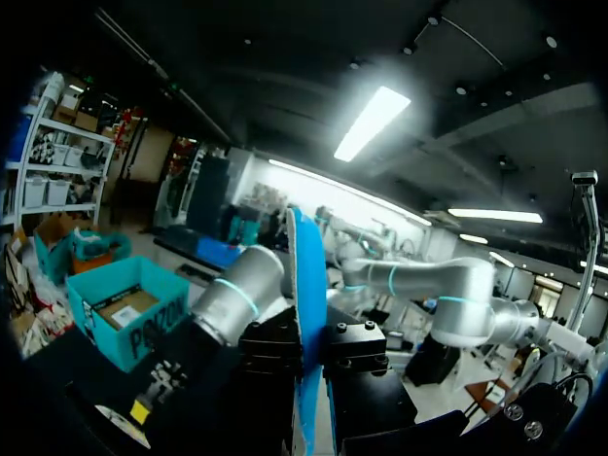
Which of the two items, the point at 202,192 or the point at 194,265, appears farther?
the point at 202,192

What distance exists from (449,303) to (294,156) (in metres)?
4.733

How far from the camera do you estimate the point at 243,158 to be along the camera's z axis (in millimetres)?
4684

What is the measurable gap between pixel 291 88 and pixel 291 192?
8.495ft

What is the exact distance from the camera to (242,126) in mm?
4239

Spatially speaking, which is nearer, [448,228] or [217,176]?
[217,176]

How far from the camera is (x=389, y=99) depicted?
136.8cm

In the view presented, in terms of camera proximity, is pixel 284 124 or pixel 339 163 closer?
pixel 284 124

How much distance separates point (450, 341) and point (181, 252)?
1.635 meters

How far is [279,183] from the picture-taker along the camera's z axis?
15.713 ft

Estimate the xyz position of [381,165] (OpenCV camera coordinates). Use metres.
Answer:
(1.444, -1.171, 3.534)

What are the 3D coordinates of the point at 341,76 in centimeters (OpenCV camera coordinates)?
(43.3, -182.5, 194.7)

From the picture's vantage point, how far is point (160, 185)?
11.872 ft

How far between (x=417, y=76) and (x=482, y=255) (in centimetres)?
585.2

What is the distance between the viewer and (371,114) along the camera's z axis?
165.2 cm

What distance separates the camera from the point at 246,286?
308 millimetres

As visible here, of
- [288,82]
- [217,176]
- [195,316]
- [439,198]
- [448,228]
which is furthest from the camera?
[448,228]

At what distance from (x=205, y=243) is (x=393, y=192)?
4514mm

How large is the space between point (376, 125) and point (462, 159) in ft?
4.853

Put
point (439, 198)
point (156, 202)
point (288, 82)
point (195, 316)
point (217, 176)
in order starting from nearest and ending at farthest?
1. point (195, 316)
2. point (217, 176)
3. point (288, 82)
4. point (156, 202)
5. point (439, 198)

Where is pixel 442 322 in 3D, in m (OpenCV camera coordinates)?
(0.270, 0.185, 0.307)

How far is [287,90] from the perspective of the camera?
2579 mm

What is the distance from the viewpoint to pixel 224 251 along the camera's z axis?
1502mm
